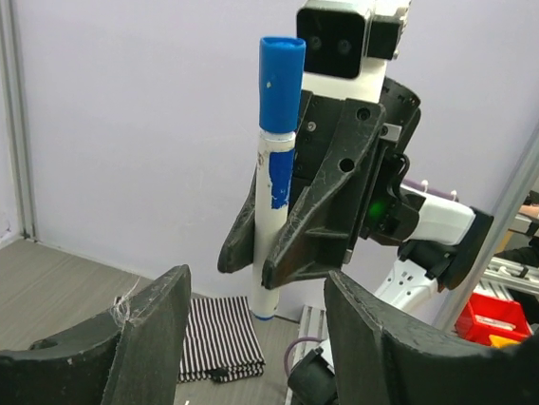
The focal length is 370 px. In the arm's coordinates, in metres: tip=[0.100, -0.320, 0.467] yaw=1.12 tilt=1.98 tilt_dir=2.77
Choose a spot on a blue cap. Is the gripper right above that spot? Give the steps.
Blue cap: at (281, 54)
Where the gripper would land: below the picture
Error right in the picture: about -0.006 m
Error up in the picture: about 0.008 m
Picture right, in the arm's axes = (cos(yaw), sin(yaw)) = (cos(1.12), sin(1.12)) = (0.436, 0.900)
Picture up, in the arm's axes = (-sin(yaw), cos(yaw)) = (-0.900, 0.436)
Move = error right * picture right + error up * picture up = -0.006 * (0.436, 0.900) + 0.008 * (-0.900, 0.436) = (-0.010, -0.002) m
Goal = tip + move = (0.100, -0.320) + (-0.010, -0.002) = (0.090, -0.322) m
Length of the move = sqrt((-0.010)^2 + (-0.002)^2) = 0.010 m
Lined up (within 0.02 m)? 0.010 < 0.02, so yes
